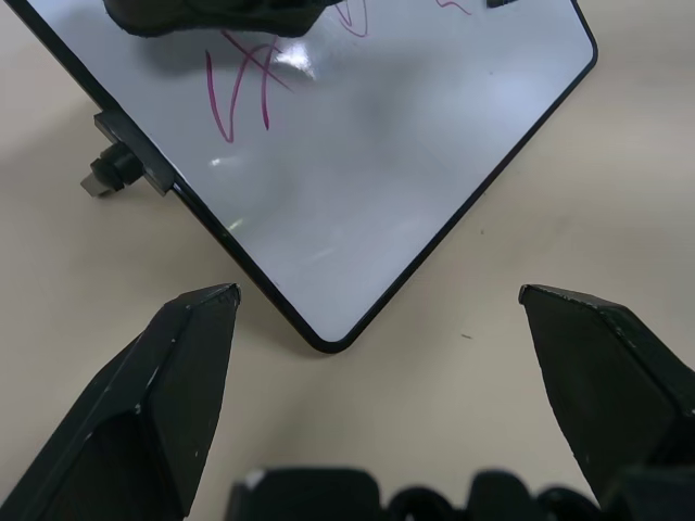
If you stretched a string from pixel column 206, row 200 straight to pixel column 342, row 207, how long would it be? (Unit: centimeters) About 5.4cm
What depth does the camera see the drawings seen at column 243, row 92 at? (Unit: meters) About 0.156m
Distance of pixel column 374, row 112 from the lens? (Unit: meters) About 0.189m
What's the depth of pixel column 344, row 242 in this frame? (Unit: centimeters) About 17.4cm
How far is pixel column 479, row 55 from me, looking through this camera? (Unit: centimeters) About 22.5cm
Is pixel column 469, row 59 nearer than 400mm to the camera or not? Yes
